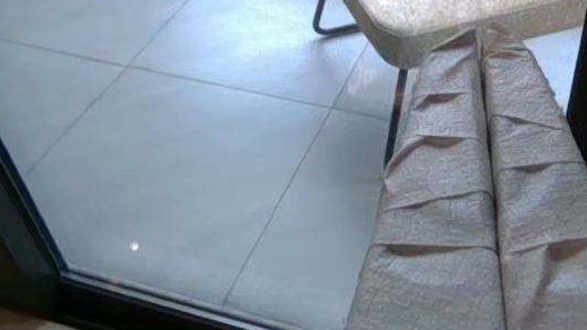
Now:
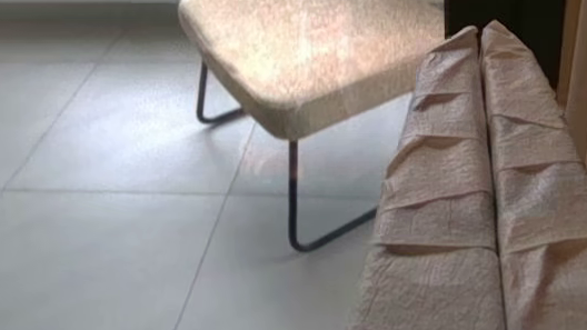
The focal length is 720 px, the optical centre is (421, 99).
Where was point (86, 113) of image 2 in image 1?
[209, 5]
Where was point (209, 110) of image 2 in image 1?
[326, 22]
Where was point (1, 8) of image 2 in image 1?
out of view
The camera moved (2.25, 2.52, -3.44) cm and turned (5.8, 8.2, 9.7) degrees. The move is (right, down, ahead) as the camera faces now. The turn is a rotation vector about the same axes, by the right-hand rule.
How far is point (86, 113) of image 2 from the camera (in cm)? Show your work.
In image 1: (209, 5)
Lens distortion: small
Without the rotation = (209, 5) rotated by (-5.8, -8.2, -9.7) degrees = (86, 123)
Disparity in y = 123 - 113 = 10 px
Pixels from centre = 123 - 99 = 24 px
Depth = (focal length * move down - pixels from centre * move ahead) / disparity = (720 * 2.52 - 24 * (-3.44)) / 10 = (1814.4 - (-82.56)) / 10 = 1896.96 / 10 = 189.7 cm
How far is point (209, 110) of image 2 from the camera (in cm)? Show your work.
In image 1: (326, 22)
Lens distortion: small
Without the rotation = (326, 22) rotated by (-5.8, -8.2, -9.7) degrees = (214, 120)
Disparity in y = 120 - 110 = 10 px
Pixels from centre = 120 - 99 = 21 px
Depth = (focal length * move down - pixels from centre * move ahead) / disparity = (720 * 2.52 - 21 * (-3.44)) / 10 = (1814.4 - (-72.24)) / 10 = 1886.64 / 10 = 188.7 cm
